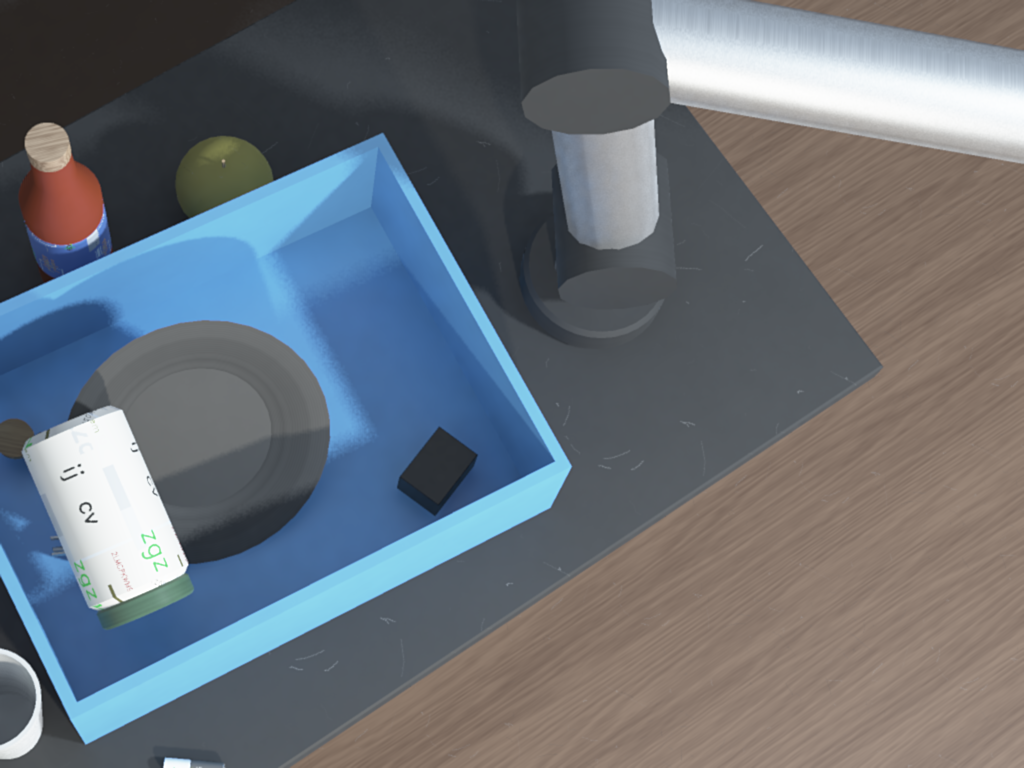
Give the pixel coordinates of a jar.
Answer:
(108, 516)

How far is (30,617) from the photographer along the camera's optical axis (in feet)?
4.58

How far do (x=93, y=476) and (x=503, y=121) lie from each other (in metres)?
0.51

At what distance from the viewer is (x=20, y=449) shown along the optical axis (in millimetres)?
1517

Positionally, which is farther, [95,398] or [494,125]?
[494,125]

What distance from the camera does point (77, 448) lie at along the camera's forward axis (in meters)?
1.38

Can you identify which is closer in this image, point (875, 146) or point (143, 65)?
point (143, 65)

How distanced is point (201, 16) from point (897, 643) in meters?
1.15

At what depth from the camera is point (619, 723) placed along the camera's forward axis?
7.996 feet

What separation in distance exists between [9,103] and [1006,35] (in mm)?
1454

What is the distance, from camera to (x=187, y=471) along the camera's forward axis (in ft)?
4.96

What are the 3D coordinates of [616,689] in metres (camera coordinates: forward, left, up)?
(2.450, -0.128, -0.375)

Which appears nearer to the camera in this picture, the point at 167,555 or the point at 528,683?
the point at 167,555

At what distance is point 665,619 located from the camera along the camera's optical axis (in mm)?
2484

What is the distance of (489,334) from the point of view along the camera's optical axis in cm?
150.1

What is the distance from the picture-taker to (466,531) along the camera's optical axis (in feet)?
4.91

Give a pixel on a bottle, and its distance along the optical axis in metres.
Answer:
(61, 206), 1.446 metres

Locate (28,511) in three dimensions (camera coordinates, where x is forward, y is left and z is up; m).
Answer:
(1.537, 0.372, -0.098)

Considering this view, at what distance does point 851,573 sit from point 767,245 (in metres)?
0.94
